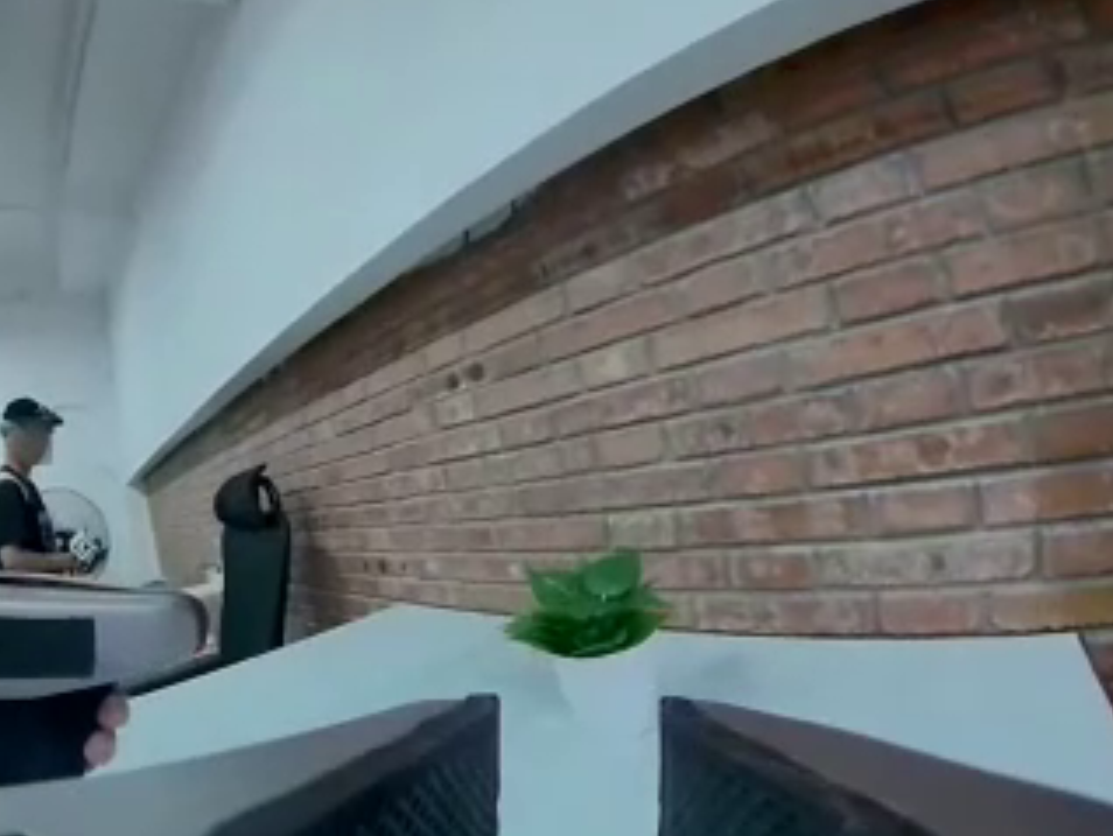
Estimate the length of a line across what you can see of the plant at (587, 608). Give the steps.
Physical span ≈ 14.5 cm
Opposite edges: (507, 627), (654, 593)
Span in the image = √((654 − 507)² + (627 − 593)²) = 151 px
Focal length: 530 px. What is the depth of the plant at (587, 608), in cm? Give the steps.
Distance = focal length × physical span ÷ span in the image = 530 × 14.5 ÷ 151 = 50.9 cm
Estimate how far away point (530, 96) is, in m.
0.588
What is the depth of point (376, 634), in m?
0.921
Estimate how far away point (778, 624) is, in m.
0.615
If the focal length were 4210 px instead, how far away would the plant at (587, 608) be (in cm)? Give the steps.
Distance = focal length × physical span ÷ span in the image = 4210 × 14.5 ÷ 151 = 404.3 cm
